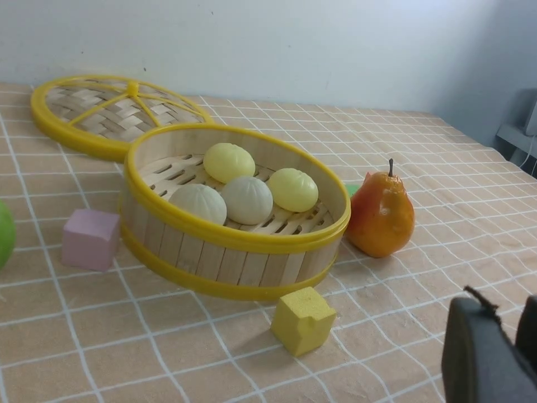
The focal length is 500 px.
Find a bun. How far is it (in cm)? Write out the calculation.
Pixel: (246, 200)
Edge pixels: (240, 176), (255, 224)
Size in pixels = sqrt((255 - 240)**2 + (224 - 176)**2) = 50 px
True size ~ 4.8 cm
Distance from the camera = focal length * true size / size in pixels = 500 * 4.8 / 50 = 48.0 cm
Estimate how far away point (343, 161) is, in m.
0.758
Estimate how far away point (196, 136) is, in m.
0.565
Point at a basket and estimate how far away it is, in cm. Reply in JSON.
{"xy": [236, 240], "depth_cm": 40.7}
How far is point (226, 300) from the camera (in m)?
0.431
